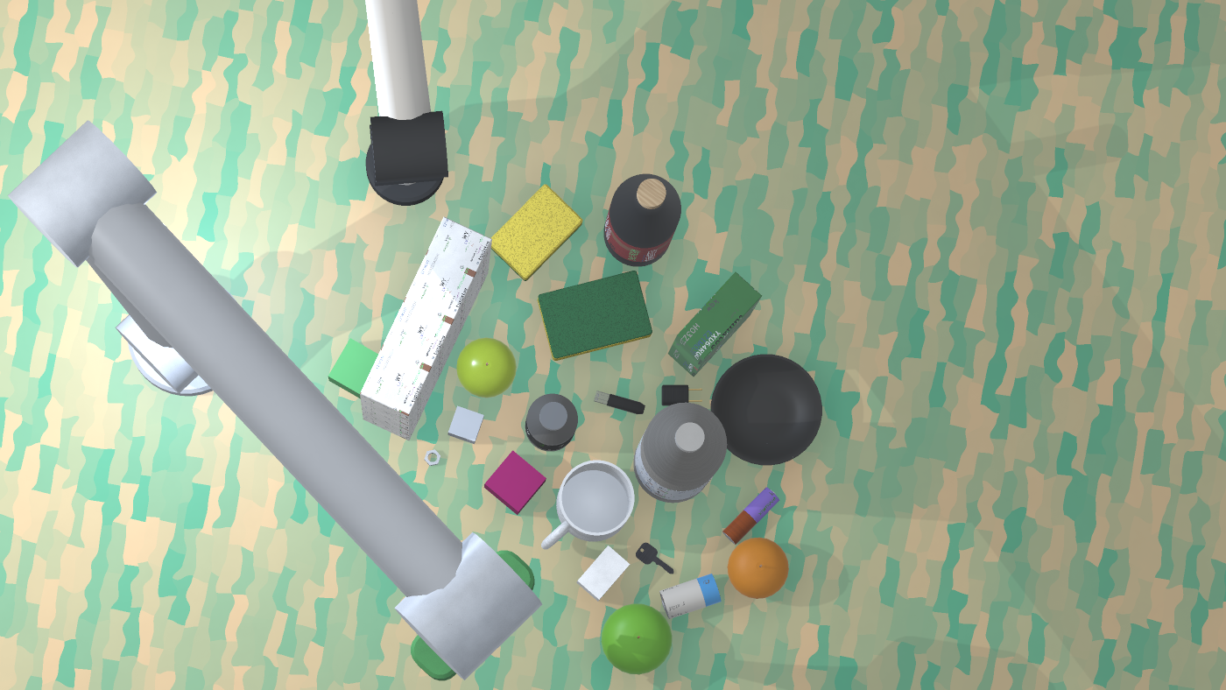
If you stretched a string from the box at pixel (x=715, y=324) straight to the sponge at pixel (x=535, y=232), how long would it be? Report lengths in cm.
Answer: about 27 centimeters
What is the depth value of the box at pixel (x=715, y=324)? Report lengths in cm.
Answer: about 473 centimeters
Tell me the distance between the camera and the sponge at pixel (x=535, y=232). Report lengths in cm.
Answer: about 488 centimeters
Need depth of the bottle at pixel (x=679, y=452) from the camera. Report lengths in cm.
Answer: about 461 centimeters
